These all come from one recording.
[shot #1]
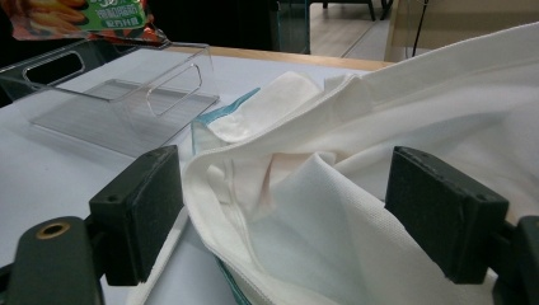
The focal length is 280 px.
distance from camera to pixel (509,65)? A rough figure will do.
148 mm
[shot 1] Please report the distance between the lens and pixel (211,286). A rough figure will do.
187 mm
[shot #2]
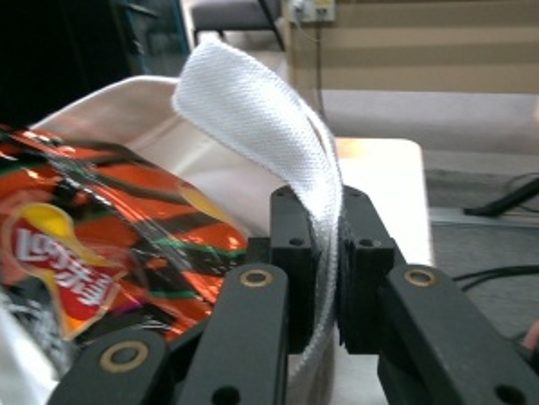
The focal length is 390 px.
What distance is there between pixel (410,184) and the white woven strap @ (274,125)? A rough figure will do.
351 mm
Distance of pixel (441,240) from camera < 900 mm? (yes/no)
No
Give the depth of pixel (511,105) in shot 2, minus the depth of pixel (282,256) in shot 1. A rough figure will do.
1896 mm
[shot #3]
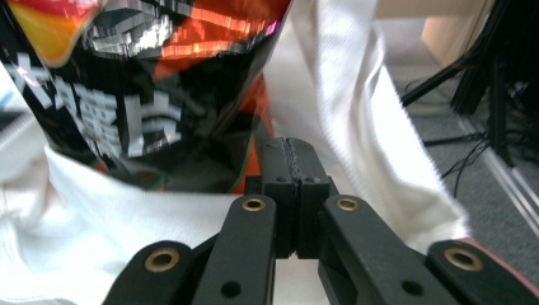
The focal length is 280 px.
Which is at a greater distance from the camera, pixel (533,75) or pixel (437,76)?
Pixel (437,76)
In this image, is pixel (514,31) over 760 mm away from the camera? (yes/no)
Yes
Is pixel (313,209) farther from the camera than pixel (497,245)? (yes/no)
No
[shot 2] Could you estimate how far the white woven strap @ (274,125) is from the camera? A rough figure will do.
105 mm
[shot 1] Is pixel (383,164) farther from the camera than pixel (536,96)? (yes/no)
Yes
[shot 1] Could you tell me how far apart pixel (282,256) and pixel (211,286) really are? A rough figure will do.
53 mm
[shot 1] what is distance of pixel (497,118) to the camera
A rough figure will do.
160 mm
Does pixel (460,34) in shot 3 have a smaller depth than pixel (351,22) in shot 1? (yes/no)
Yes
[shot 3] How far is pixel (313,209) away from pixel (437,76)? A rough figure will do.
1489 mm
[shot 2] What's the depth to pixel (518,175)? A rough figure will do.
1586 mm
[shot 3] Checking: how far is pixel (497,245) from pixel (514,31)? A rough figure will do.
784 mm
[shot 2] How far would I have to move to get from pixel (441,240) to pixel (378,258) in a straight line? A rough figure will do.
1397 mm
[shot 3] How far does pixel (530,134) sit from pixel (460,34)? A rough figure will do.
706 mm
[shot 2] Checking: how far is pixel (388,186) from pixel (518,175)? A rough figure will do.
1490 mm
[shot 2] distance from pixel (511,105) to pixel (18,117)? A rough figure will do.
2379 mm
